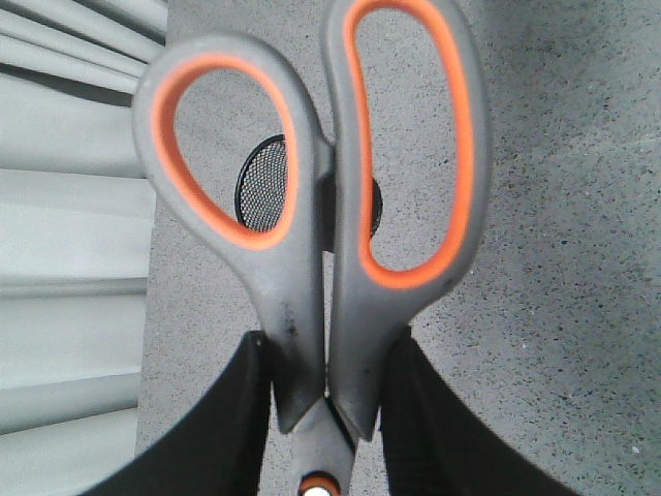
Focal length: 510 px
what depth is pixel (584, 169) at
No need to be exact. 35 centimetres
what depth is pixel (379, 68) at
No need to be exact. 46 centimetres
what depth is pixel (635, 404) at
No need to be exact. 31 centimetres
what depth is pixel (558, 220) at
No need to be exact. 35 centimetres
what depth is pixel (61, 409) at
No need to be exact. 56 centimetres
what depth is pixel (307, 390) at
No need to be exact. 11 centimetres
